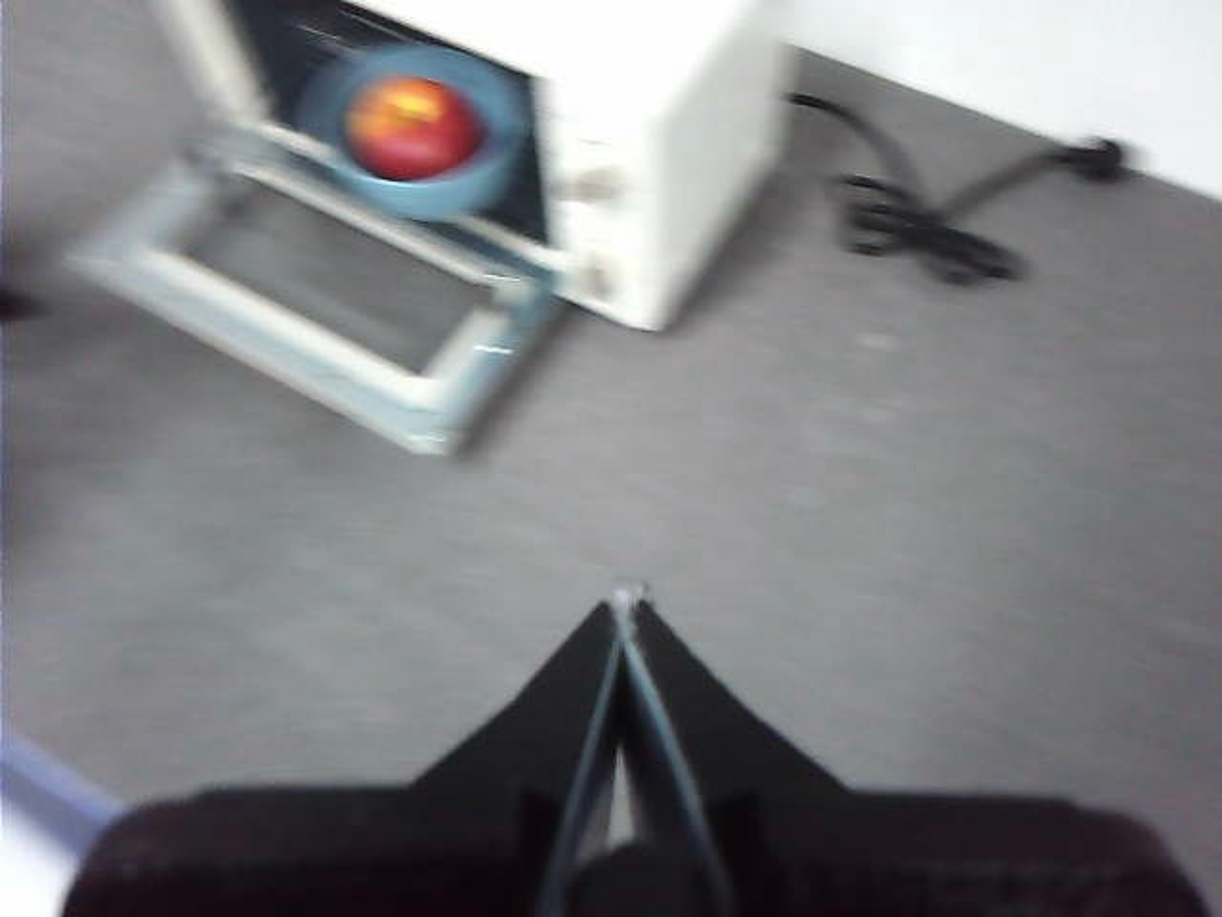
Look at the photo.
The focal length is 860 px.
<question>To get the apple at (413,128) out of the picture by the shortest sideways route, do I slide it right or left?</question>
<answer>left</answer>
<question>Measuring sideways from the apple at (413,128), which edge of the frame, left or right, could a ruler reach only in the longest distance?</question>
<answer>right</answer>
